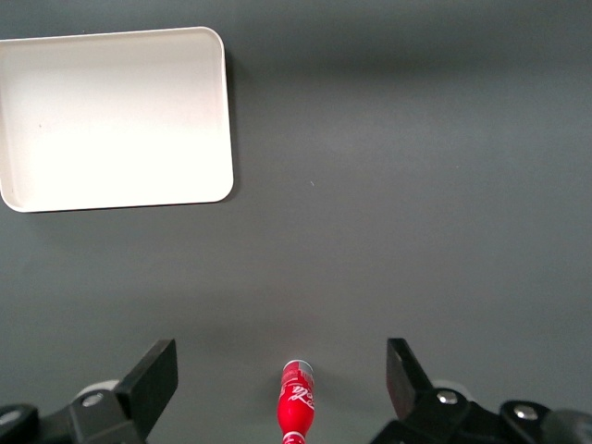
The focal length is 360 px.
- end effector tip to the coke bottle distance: 38.0 centimeters.
